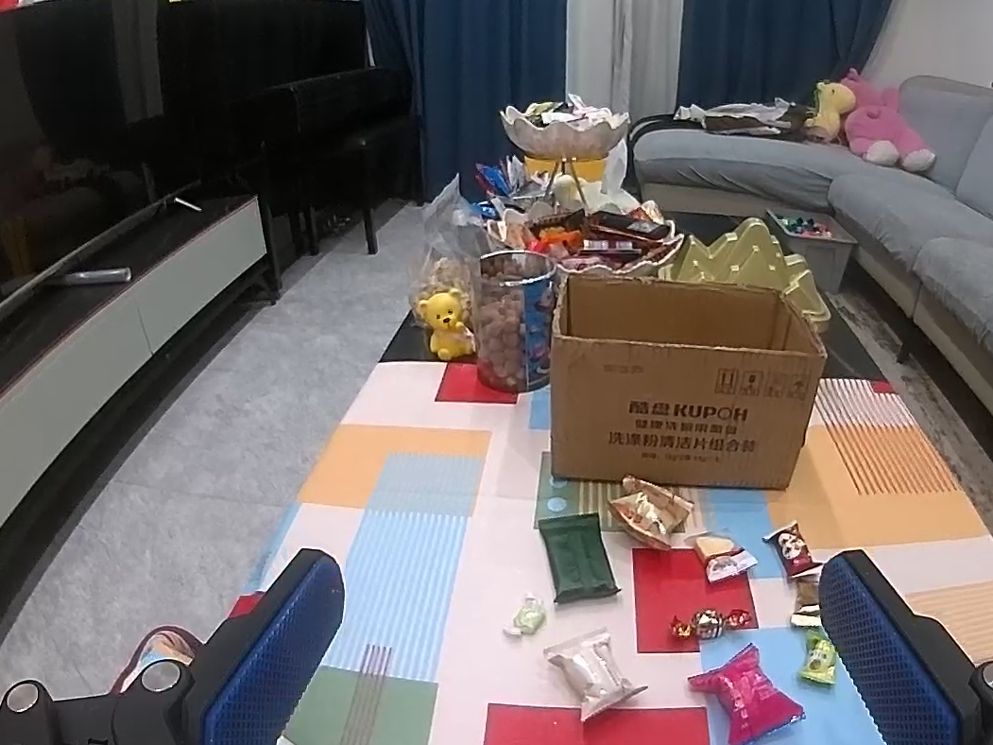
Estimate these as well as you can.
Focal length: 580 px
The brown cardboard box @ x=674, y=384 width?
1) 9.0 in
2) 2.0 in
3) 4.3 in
1
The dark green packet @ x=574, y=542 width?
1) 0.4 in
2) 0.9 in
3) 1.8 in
3
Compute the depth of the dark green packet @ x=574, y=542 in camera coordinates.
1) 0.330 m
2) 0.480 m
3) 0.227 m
2
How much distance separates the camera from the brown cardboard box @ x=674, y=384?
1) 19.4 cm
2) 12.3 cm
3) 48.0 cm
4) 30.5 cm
3
